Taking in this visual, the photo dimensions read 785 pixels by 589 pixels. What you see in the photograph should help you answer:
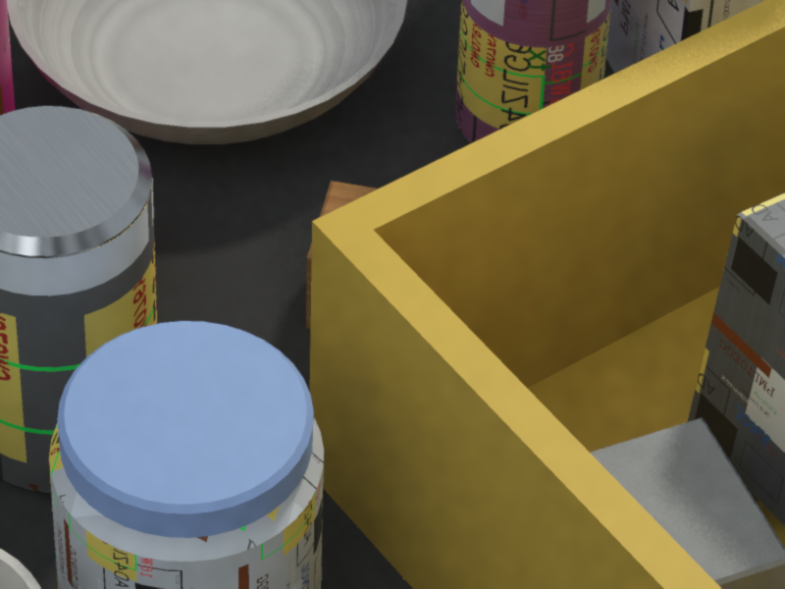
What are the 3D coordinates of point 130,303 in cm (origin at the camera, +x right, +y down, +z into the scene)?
(-8.3, 0.3, 108.5)

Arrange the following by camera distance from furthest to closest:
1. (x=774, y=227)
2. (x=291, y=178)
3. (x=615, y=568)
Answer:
(x=291, y=178), (x=774, y=227), (x=615, y=568)

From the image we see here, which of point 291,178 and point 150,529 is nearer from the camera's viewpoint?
point 150,529

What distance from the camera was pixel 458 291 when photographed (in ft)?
3.638

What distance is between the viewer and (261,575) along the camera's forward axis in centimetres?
102.6

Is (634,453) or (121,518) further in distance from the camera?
(634,453)

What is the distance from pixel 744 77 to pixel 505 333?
11.6 centimetres

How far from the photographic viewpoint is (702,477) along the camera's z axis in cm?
109.9

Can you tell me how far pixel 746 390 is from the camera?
1.117 metres

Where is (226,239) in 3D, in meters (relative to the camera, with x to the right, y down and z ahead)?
(-0.059, -0.020, 1.220)

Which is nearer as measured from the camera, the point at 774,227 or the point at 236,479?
the point at 236,479

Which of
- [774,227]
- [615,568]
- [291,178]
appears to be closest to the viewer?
[615,568]

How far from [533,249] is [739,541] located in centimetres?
11.8

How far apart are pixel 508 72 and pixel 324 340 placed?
16.6 cm

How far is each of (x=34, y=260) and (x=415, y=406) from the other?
12.5cm

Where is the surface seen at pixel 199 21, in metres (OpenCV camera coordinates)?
(-0.073, -0.103, 1.292)

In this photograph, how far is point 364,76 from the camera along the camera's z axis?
122.6 centimetres

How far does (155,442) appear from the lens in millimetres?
1014

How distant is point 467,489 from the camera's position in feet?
3.438

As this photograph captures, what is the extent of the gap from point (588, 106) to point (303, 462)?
162 mm

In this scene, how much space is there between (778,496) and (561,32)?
18.7cm

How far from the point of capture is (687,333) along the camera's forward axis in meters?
1.192

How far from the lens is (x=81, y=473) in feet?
3.306
